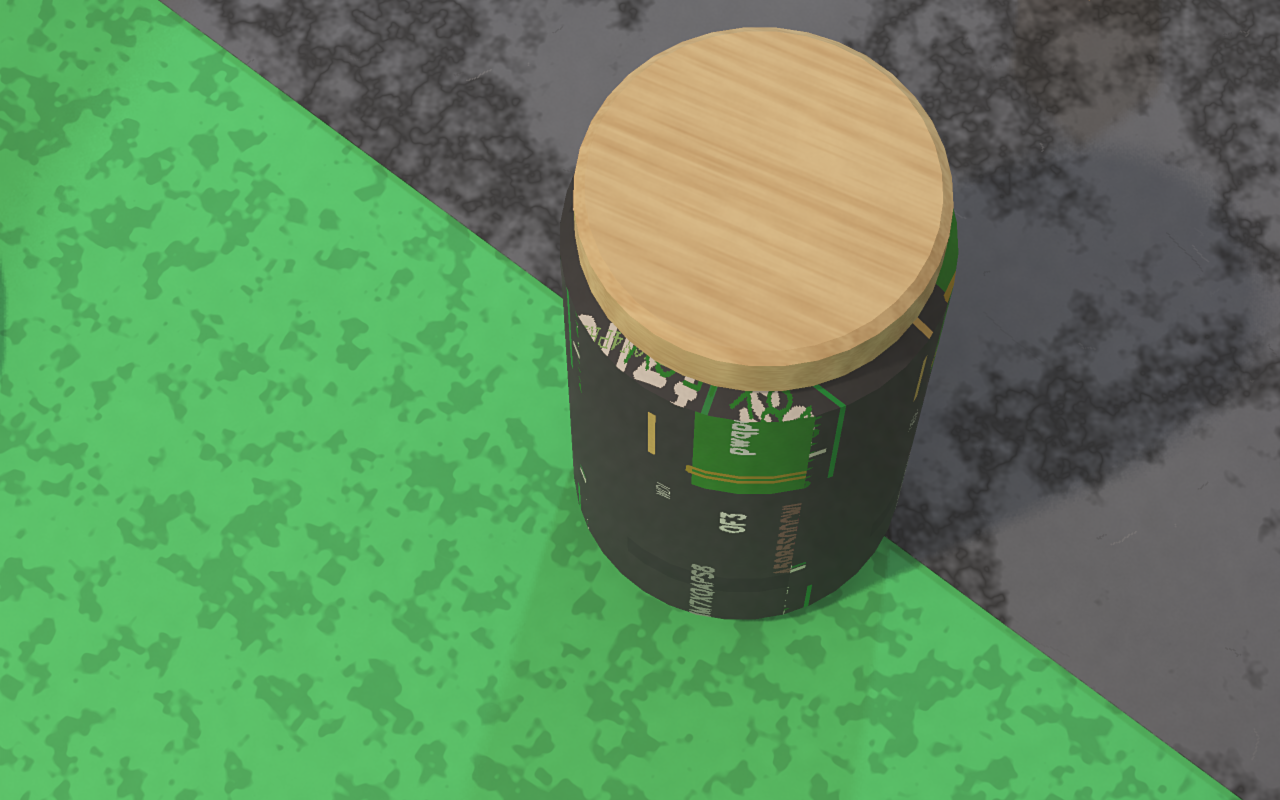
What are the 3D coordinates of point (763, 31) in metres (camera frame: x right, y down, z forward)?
(0.022, -0.066, 0.470)

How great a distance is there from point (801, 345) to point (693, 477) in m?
0.055

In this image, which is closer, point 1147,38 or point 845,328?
point 845,328

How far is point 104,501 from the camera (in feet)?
1.918

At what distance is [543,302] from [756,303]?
6.28 inches

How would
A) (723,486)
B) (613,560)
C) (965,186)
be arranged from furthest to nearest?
(965,186)
(613,560)
(723,486)

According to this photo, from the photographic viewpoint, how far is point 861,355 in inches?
17.90

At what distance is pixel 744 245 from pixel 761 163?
0.053 feet

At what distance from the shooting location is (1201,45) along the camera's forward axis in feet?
2.062

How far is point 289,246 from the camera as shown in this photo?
23.97 inches

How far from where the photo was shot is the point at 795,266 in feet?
1.484

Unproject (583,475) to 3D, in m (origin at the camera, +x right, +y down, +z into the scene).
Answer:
(-0.012, 0.016, 0.549)

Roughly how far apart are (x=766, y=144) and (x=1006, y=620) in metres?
0.156

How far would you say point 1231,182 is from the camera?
0.614 metres

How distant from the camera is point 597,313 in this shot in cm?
46.8

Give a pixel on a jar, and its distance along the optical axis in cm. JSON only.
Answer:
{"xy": [751, 316], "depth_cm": 44.9}

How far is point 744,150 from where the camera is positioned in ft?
1.513

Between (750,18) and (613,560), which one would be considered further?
(750,18)
